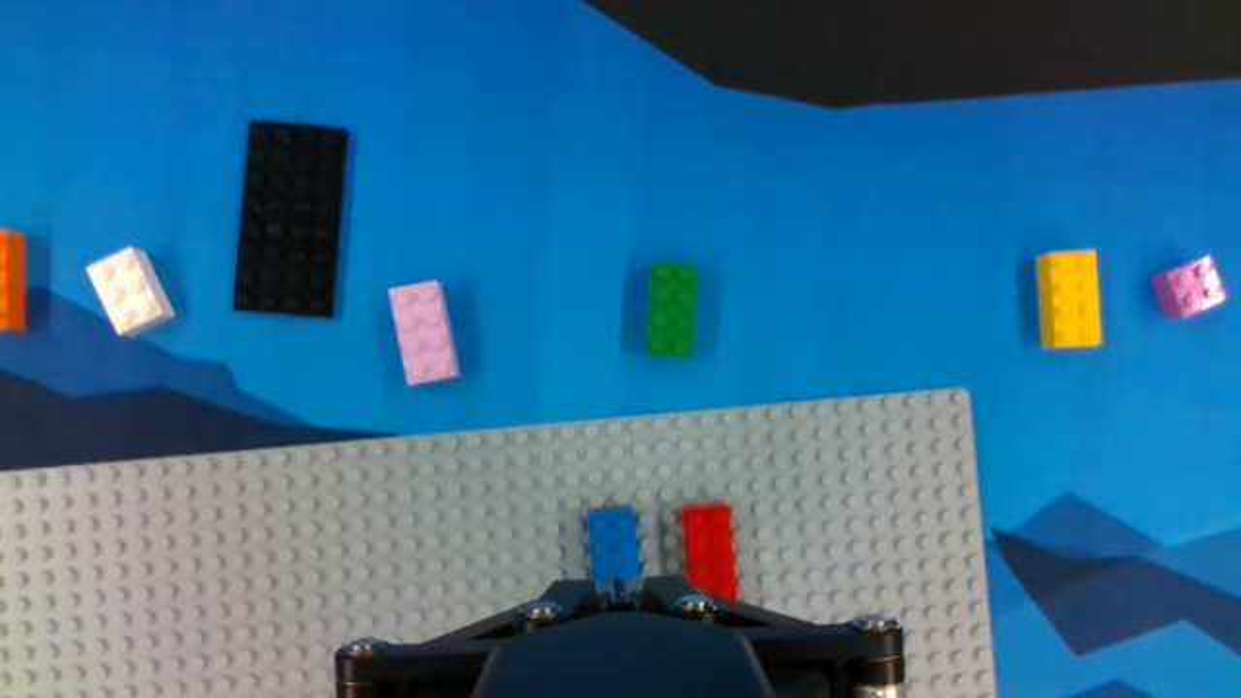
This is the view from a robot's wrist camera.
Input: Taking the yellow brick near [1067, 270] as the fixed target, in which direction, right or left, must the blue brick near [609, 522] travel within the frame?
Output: right
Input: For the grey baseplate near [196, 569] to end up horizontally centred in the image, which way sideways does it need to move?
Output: right
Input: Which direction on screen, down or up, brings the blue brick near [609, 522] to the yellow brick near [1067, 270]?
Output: up
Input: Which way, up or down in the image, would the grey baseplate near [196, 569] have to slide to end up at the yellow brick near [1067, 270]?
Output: up
